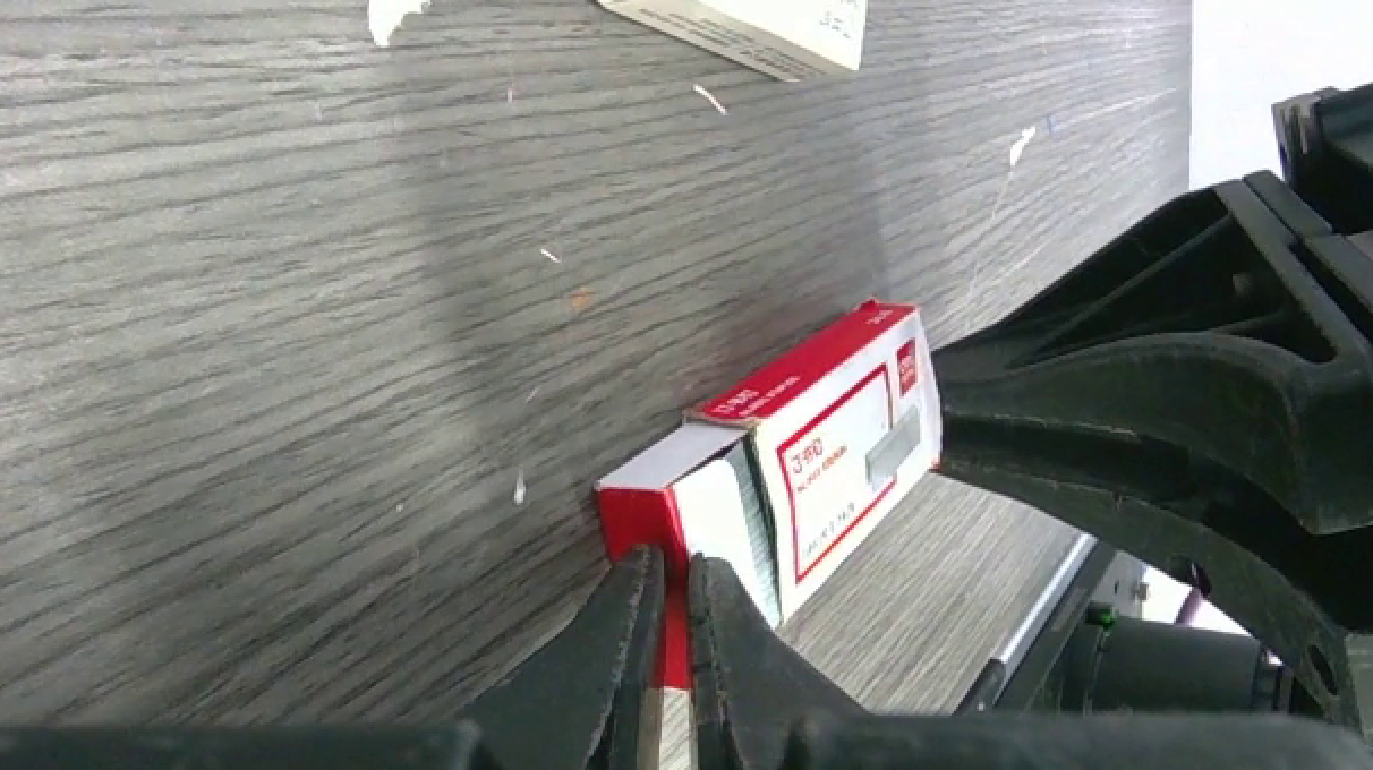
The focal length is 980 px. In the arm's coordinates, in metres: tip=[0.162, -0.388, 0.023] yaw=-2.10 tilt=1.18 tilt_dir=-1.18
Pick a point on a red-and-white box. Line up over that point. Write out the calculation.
Red-and-white box: pixel (762, 488)
Where the gripper would land: (618, 570)
Error right in the picture ≈ 0.016 m
Error up in the picture ≈ 0.013 m
Picture right, in the arm's axes = (cos(yaw), sin(yaw)) = (cos(-2.10), sin(-2.10)) = (-0.505, -0.863)
Picture up, in the arm's axes = (-sin(yaw), cos(yaw)) = (0.863, -0.505)
Move = error right × picture right + error up × picture up = 0.016 × (-0.505, -0.863) + 0.013 × (0.863, -0.505) = (0.003, -0.020) m
Target = tip + move = (0.162, -0.388) + (0.003, -0.020) = (0.165, -0.408) m
Distance to move = √(0.003² + (-0.020)²) = 0.02022 m
Lined up before the move (within 0.02 m)? 0.02022 ≥ 0.02, so no
